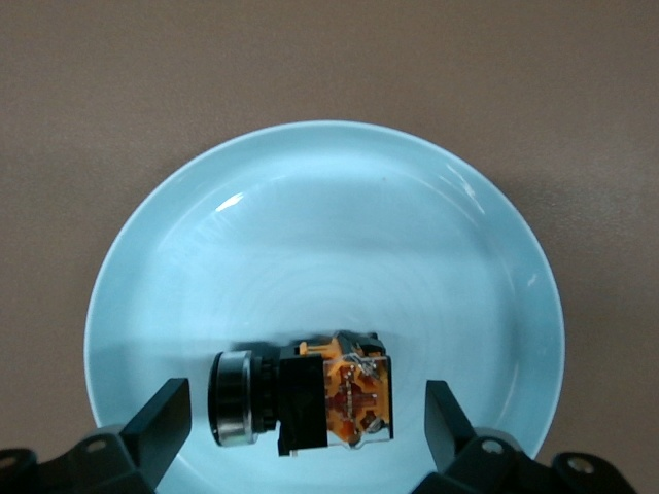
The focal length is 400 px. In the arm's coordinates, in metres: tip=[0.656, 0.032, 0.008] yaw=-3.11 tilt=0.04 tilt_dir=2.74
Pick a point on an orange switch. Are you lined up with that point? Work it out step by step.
Orange switch: pixel (309, 397)
Going straight down, the gripper lands at: (307, 402)
Error right in the picture: about 0.001 m
Error up in the picture: about 0.011 m
Picture right, in the arm's axes = (cos(yaw), sin(yaw)) = (cos(-3.11), sin(-3.11)) = (-1.000, -0.032)
Picture up, in the arm's axes = (-sin(yaw), cos(yaw)) = (0.032, -1.000)
Move = error right * picture right + error up * picture up = 0.001 * (-1.000, -0.032) + 0.011 * (0.032, -1.000) = (-0.001, -0.011) m
Target = tip + move = (0.656, 0.032) + (-0.001, -0.011) = (0.655, 0.021) m
Distance to move = sqrt((-0.001)^2 + (-0.011)^2) = 0.011 m
Lined up (within 0.02 m)? 0.011 < 0.02, so yes
